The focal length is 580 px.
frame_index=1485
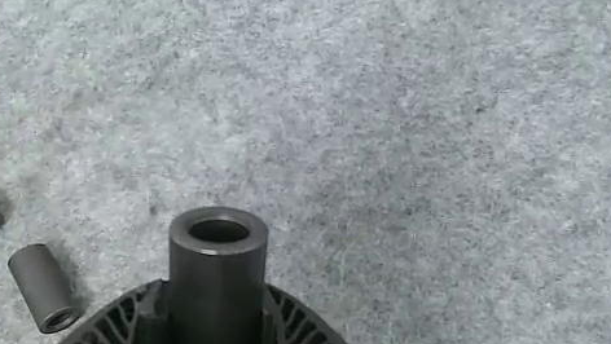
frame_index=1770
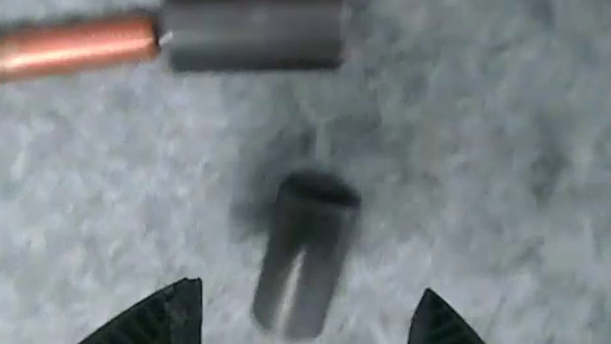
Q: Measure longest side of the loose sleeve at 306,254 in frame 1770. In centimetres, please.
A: The longest measurement of the loose sleeve at 306,254 in frame 1770 is around 3.9cm.
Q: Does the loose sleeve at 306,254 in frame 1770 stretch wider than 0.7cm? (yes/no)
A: Yes.
